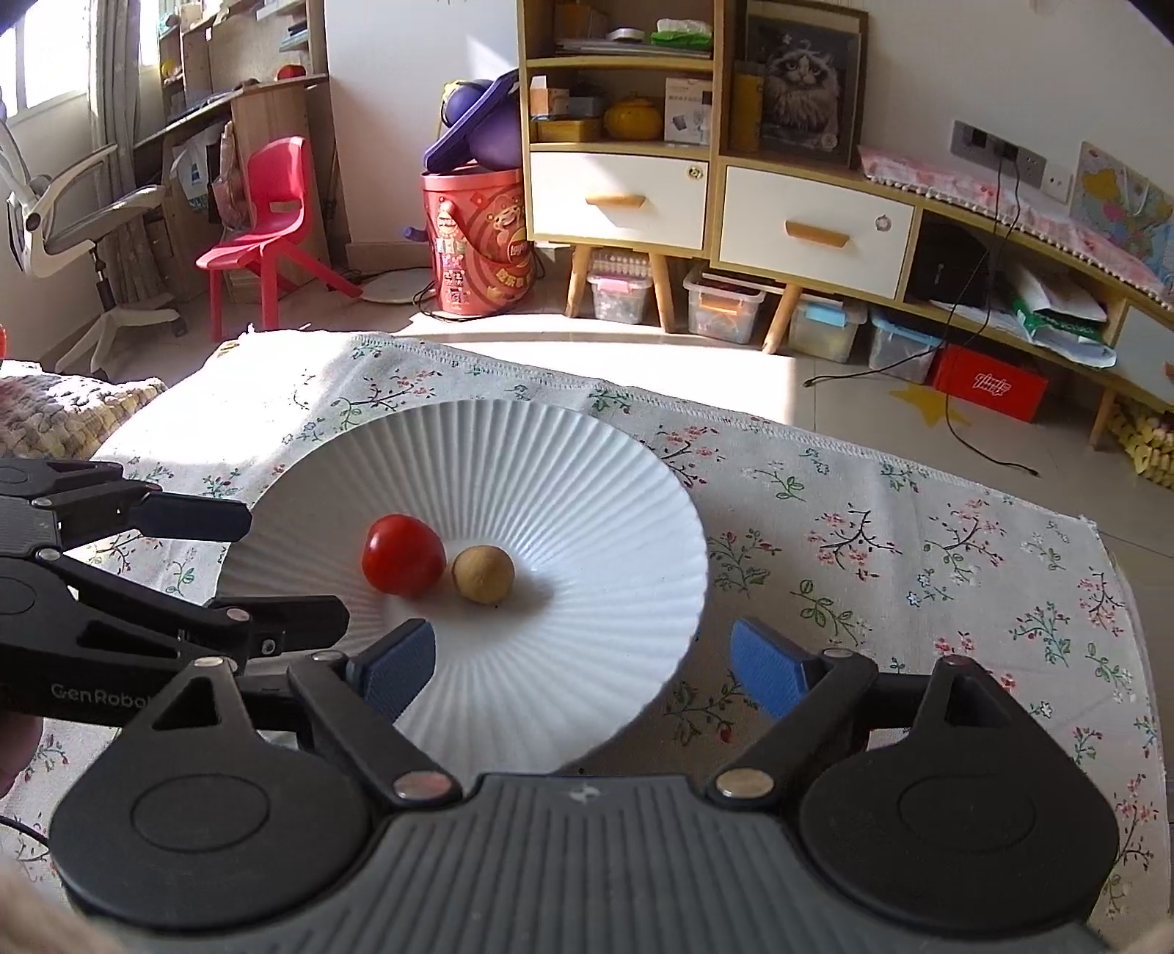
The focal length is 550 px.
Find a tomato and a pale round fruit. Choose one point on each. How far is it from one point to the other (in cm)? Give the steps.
Tomato: at (405, 561), depth: about 22.4 cm
Pale round fruit: at (483, 571), depth: about 22.7 cm
Difference in the image plane: about 3.4 cm
Depth difference = 22.7 - 22.4 = 0.3 cm
Distance = sqrt(difference in the image plane^2 + depth difference^2) = sqrt(3.4^2 + 0.3^2) = 3.4 cm
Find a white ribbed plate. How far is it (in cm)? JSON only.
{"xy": [536, 680], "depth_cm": 19.6}
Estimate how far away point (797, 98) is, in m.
0.865
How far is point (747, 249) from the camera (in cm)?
93.7
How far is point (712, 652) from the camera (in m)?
0.228
